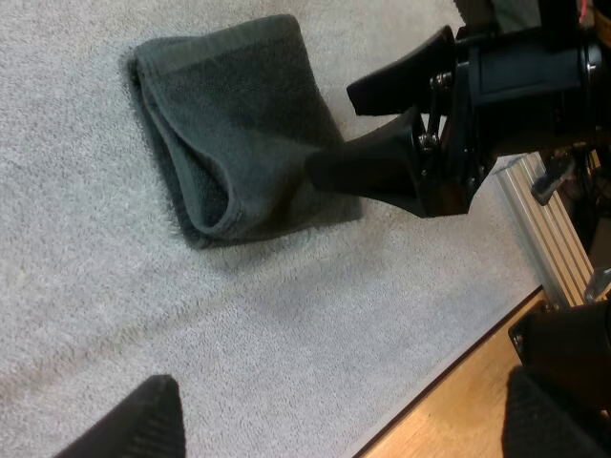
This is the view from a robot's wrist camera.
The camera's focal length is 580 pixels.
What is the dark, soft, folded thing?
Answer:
A folded towel or cloth
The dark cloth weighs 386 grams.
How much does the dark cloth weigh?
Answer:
The dark cloth weighs 386 grams.
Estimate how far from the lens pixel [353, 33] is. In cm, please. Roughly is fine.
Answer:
53
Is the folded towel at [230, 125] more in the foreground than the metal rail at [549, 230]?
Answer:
Yes.
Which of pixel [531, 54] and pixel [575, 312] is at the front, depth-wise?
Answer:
pixel [531, 54]
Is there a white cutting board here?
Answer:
No, there isn't one.
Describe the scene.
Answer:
A dark green-grey folded cloth lies on a light grey, textured surface. Black gripper fingers reach in from the upper right, near the cloth. A metal rail and a wooden surface are visible along the right side.
